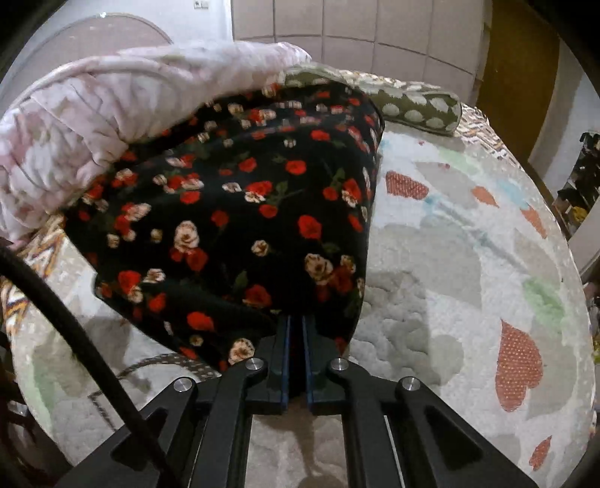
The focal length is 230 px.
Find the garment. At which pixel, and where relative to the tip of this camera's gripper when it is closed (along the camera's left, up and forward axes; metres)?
(240,210), offset (0.028, 0.059, -0.023)

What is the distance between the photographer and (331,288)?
107 millimetres

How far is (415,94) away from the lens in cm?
34.6

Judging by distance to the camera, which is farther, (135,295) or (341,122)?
(341,122)

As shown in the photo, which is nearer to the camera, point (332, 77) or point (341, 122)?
point (341, 122)

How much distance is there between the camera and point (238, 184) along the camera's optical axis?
0.11m

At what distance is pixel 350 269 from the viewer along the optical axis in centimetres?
11.1

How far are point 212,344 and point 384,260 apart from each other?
0.15 m

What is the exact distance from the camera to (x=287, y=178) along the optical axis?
0.12 metres

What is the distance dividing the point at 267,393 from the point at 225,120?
0.25 m

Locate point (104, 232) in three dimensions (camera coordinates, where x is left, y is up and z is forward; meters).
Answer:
(0.123, 0.016, 0.109)

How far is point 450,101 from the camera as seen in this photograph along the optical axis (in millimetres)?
328

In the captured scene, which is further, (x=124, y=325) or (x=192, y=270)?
(x=124, y=325)

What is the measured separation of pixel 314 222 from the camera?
109mm

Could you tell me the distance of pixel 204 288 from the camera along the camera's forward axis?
105mm

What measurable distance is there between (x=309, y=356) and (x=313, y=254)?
4.6 centimetres

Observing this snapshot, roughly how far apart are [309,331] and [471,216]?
278 millimetres

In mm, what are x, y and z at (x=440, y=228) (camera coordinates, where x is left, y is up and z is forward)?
(-159, 32, 216)
